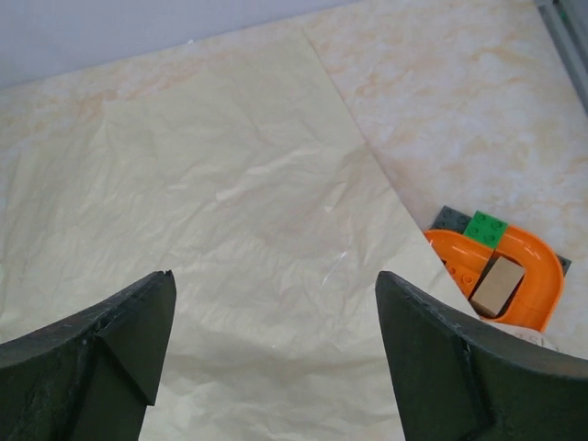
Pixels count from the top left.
> Camera-to-surface at (379, 85) range?
53.1 centimetres
> farther from camera: the surface at (419, 19) or the surface at (282, 288)?
the surface at (419, 19)
> The surface at (83, 189) is how far from the camera?
56.8 centimetres
> Which lies at a shorter distance from the camera: the surface at (583, 344) or the surface at (167, 198)?
the surface at (583, 344)
